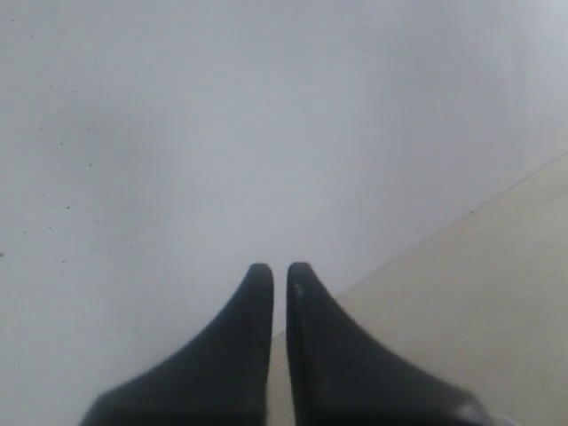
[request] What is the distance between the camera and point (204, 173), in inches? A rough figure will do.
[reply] 25 inches
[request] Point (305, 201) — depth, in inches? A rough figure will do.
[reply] 30 inches
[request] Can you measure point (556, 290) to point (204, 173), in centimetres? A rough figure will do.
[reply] 61 centimetres
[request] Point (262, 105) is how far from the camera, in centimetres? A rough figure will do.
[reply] 67 centimetres
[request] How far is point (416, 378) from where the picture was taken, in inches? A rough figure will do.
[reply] 3 inches
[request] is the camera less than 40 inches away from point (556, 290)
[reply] Yes
